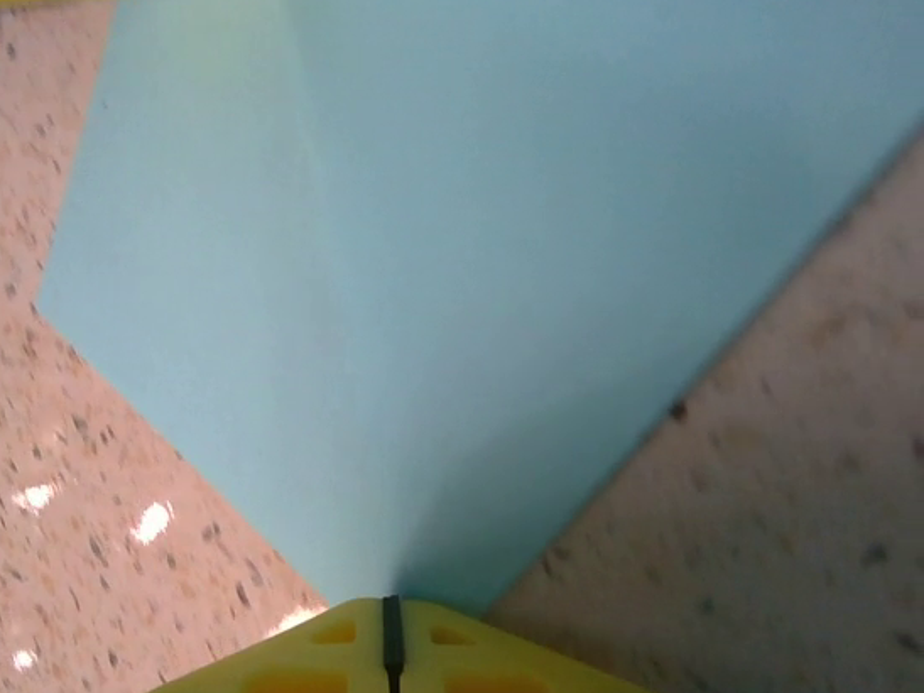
Prompt: How far is the blue paper sheet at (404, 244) displaced vertically from the end effector's aim, in the end effector frame? Answer in inches. Answer in a sentence.
Response: Go 2.1 inches up.

Prompt: How far forward, along the gripper's axis, is the blue paper sheet from the tips of the jaws? Answer in inches. Tell me briefly.
Response: Approx. 0.5 inches.

